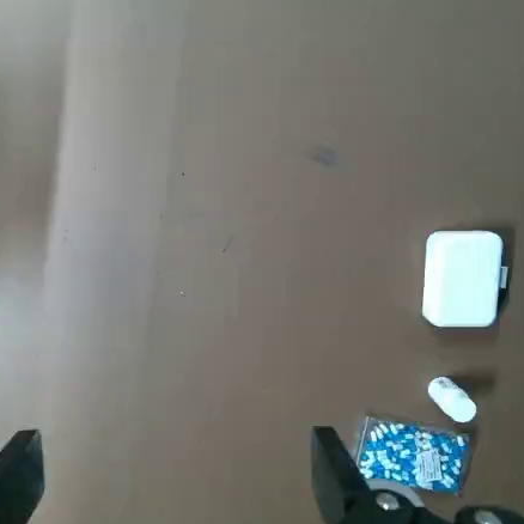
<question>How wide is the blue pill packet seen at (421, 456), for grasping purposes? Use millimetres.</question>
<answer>The blue pill packet seen at (421, 456): about 80 millimetres.</answer>
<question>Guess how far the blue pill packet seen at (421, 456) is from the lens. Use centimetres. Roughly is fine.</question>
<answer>58 centimetres or so.</answer>
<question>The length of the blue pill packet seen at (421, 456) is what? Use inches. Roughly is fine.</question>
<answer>It measures roughly 6 inches.</answer>
